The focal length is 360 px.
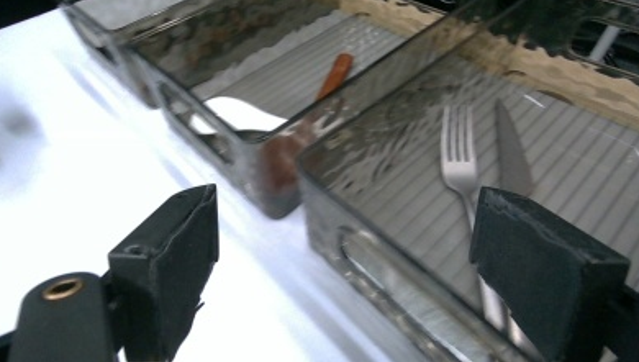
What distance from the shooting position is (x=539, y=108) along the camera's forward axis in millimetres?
295

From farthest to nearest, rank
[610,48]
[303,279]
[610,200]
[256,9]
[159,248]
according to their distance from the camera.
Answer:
[256,9] > [610,48] > [610,200] > [303,279] > [159,248]

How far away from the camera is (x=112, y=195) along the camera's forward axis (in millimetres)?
260

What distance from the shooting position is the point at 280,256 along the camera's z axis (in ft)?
0.73

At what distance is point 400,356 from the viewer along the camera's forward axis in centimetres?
18.4

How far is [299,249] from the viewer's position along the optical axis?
0.737 feet

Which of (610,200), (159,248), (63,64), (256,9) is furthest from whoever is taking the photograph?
(63,64)

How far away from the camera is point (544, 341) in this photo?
0.239ft

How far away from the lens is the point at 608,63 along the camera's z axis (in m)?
0.27

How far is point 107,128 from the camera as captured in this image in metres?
0.31

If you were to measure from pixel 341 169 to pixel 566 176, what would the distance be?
16.4cm

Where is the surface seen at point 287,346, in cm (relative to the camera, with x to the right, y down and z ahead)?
(-1.7, 8.8, 19.0)

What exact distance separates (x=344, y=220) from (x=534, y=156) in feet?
0.60

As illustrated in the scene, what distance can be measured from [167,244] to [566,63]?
33.9 centimetres

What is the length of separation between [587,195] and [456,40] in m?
0.14

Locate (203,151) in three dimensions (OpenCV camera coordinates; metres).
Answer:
(-0.086, -0.022, 0.263)

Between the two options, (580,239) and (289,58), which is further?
(289,58)

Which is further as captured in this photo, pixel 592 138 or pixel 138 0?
pixel 138 0

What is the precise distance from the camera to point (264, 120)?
11.39 inches

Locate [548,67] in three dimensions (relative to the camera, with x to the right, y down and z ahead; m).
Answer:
(0.191, -0.095, 0.301)

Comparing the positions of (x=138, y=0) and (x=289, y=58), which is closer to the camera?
(x=289, y=58)

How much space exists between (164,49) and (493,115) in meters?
0.28

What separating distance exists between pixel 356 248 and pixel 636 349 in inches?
4.45
